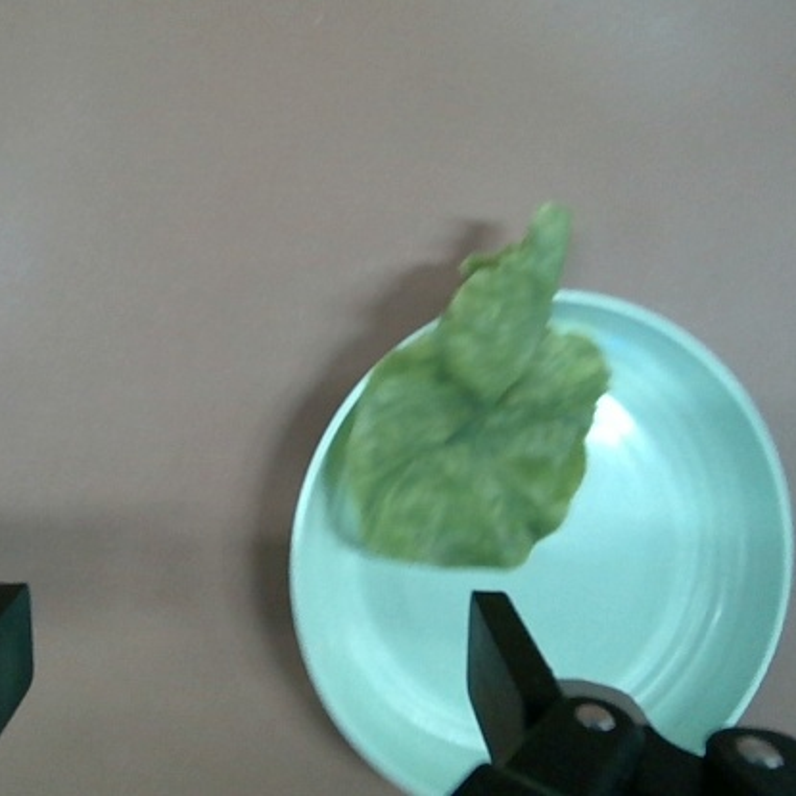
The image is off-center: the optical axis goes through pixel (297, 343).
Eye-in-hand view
> In the camera frame (x right, y down, z forward), what are the coordinates of the wrinkly green lettuce if the origin is placed at the point where the gripper's fingertips meet? Use inches.
(2.8, -0.9, 4.6)
